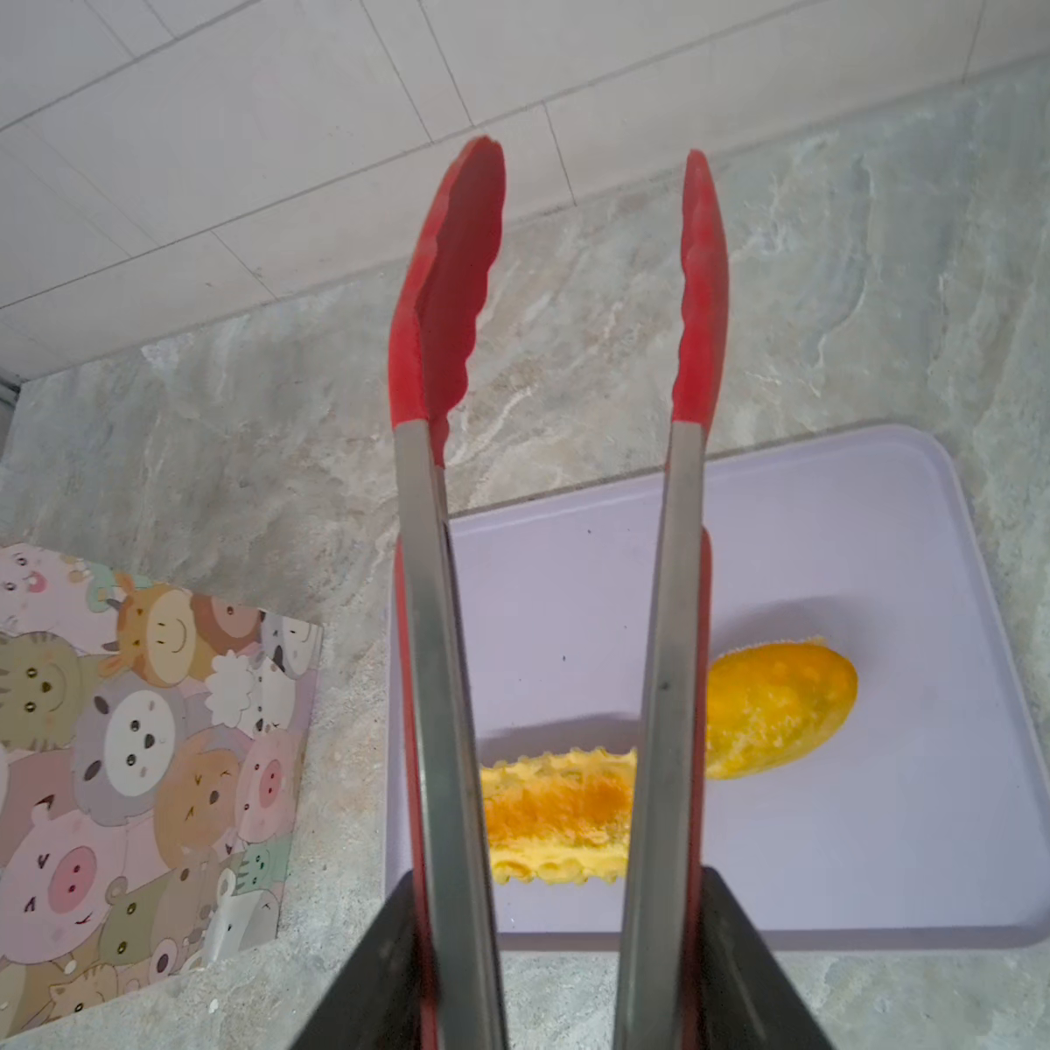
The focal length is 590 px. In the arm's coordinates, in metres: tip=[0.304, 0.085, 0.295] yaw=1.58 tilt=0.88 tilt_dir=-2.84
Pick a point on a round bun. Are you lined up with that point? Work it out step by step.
Round bun: at (779, 710)
Going straight down, the gripper lands at: (549, 906)
Offset right in the image ≈ 0.044 m
Offset up in the image ≈ 0.058 m
Image right, in the arm's axes = (cos(yaw), sin(yaw)) = (cos(1.58), sin(1.58)) = (-0.009, 1.000)
Image up, in the arm's axes = (-sin(yaw), cos(yaw)) = (-1.000, -0.009)
Move = offset right · image right + offset up · image up = 0.044 · (-0.009, 1.000) + 0.058 · (-1.000, -0.009) = (-0.058, 0.043) m
Target = tip + move = (0.304, 0.085) + (-0.058, 0.043) = (0.246, 0.128) m
Distance to move = √((-0.058)² + 0.043²) = 0.072 m
Lined up (within 0.02 m)? 0.072 ≥ 0.02, so no
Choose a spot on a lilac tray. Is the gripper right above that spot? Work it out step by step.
Lilac tray: at (884, 819)
Going straight down, the gripper lands at: (549, 906)
Offset right in the image ≈ 0.091 m
Offset up in the image ≈ 0.008 m
Image right, in the arm's axes = (cos(yaw), sin(yaw)) = (cos(1.58), sin(1.58)) = (-0.009, 1.000)
Image up, in the arm's axes = (-sin(yaw), cos(yaw)) = (-1.000, -0.009)
Move = offset right · image right + offset up · image up = 0.091 · (-0.009, 1.000) + 0.008 · (-1.000, -0.009) = (-0.009, 0.091) m
Target = tip + move = (0.304, 0.085) + (-0.009, 0.091) = (0.295, 0.176) m
Distance to move = √((-0.009)² + 0.091²) = 0.091 m
Lined up (within 0.02 m)? 0.091 ≥ 0.02, so no
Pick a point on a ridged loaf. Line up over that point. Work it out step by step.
Ridged loaf: at (558, 810)
Going straight down, the gripper lands at: (549, 906)
Offset right in the image ≈ -0.078 m
Offset up in the image ≈ 0.014 m
Image right, in the arm's axes = (cos(yaw), sin(yaw)) = (cos(1.58), sin(1.58)) = (-0.009, 1.000)
Image up, in the arm's axes = (-sin(yaw), cos(yaw)) = (-1.000, -0.009)
Move = offset right · image right + offset up · image up = -0.078 · (-0.009, 1.000) + 0.014 · (-1.000, -0.009) = (-0.013, -0.078) m
Target = tip + move = (0.304, 0.085) + (-0.013, -0.078) = (0.291, 0.007) m
Distance to move = √((-0.013)² + (-0.078)²) = 0.079 m
Lined up before moving (within 0.02 m)? 0.079 ≥ 0.02, so no
